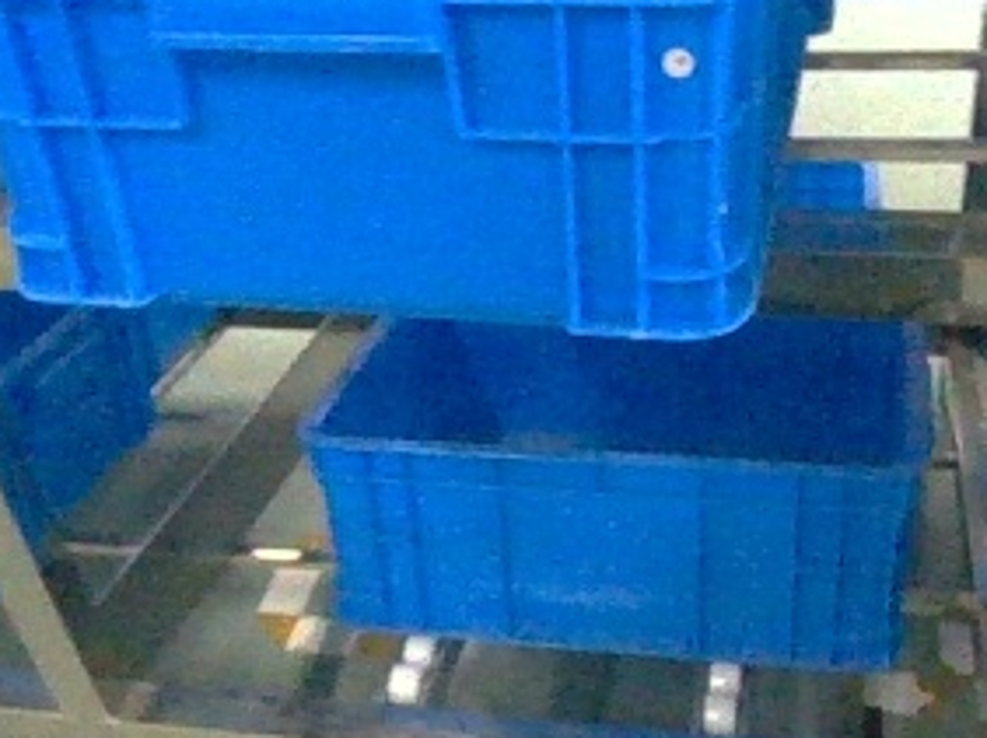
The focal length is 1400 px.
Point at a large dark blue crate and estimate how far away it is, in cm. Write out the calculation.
Position in the image: (533, 484)
Endpoints: (314, 464), (918, 500)
Apparent span = sqrt((918 - 314)^2 + (500 - 464)^2) = 605 px
Real span: about 41.4 cm
Depth = focal length * real span / apparent span = 1400 * 41.4 / 605 = 95.8 cm
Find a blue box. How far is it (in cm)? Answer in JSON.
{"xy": [456, 61], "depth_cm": 49.8}
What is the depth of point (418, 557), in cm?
102.1
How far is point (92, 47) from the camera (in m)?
0.53
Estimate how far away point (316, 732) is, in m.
1.01
